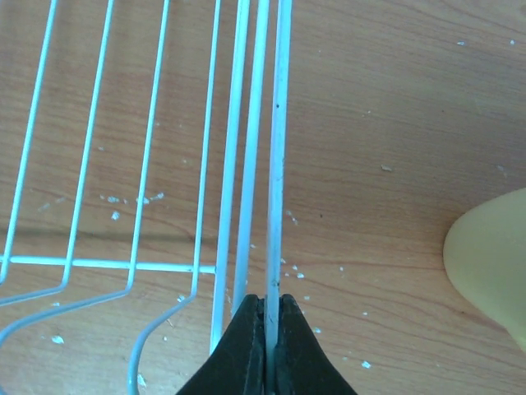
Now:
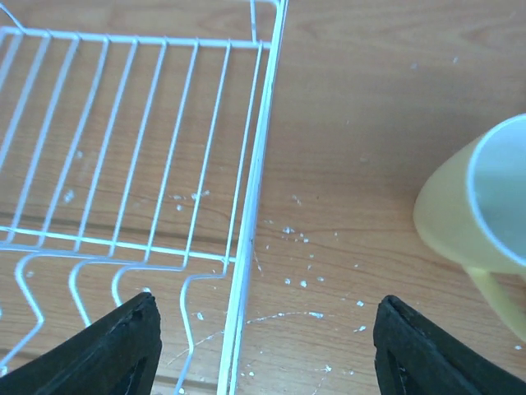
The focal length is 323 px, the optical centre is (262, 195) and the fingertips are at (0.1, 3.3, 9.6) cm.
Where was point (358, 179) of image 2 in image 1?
[377, 194]
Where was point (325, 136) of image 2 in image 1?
[337, 127]
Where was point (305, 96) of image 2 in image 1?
[313, 65]
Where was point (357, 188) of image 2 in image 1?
[374, 206]
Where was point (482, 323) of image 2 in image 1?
[511, 392]
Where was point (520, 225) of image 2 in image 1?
out of view
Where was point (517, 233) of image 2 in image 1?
out of view
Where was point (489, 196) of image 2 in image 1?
out of view
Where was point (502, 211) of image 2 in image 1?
out of view
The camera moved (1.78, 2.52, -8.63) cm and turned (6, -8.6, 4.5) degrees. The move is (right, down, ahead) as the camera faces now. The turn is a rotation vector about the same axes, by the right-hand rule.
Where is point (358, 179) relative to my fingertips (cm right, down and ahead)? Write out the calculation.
In image 1: (377, 194)
Lens distortion: small
Without the rotation = (377, 194) rotated by (-6, 8.6, -4.5) degrees = (437, 217)
Shift in x = 437 − 358 = 79 px
Pixels from centre = 437 − 262 = 175 px
Depth = (focal length × move right − pixels from centre × move ahead) / shift = (323 × 1.78 − 175 × (-8.63)) / 79 = (574.94 − (-1510.25)) / 79 = 2085.19 / 79 = 26.4 cm
Right of the camera = (x − centre x) × depth / focal length = (358 − 262) × 26.4 / 323 = 7.8 cm
Down from the camera = (y − centre y) × depth / focal length = (179 − 195) × 26.4 / 323 = -1.3 cm
From the fingertips = (right, down, depth) − fingertips = (7.8, -1.3, 26.4) − (0.1, 3.3, 9.6) = (7.7, -4.6, 16.8) cm
If I closed now, would that point be between the fingertips? no
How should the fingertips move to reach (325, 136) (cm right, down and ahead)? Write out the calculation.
In image 1: (337, 127)
Lens distortion: small
Without the rotation = (337, 127) rotated by (-6, 8.6, -4.5) degrees = (384, 152)
Shift in x = 384 − 325 = 59 px
Pixels from centre = 384 − 262 = 122 px
Depth = (focal length × move right − pixels from centre × move ahead) / shift = (323 × 1.78 − 122 × (-8.63)) / 59 = (574.94 − (-1052.86)) / 59 = 1627.8 / 59 = 27.6 cm
Right of the camera = (x − centre x) × depth / focal length = (325 − 262) × 27.6 / 323 = 5.4 cm
Down from the camera = (y − centre y) × depth / focal length = (136 − 195) × 27.6 / 323 = -5.0 cm
From the fingertips = (right, down, depth) − fingertips = (5.4, -5.0, 27.6) − (0.1, 3.3, 9.6) = (5.3, -8.3, 18.0) cm
If I closed now, would that point be between the fingertips? no
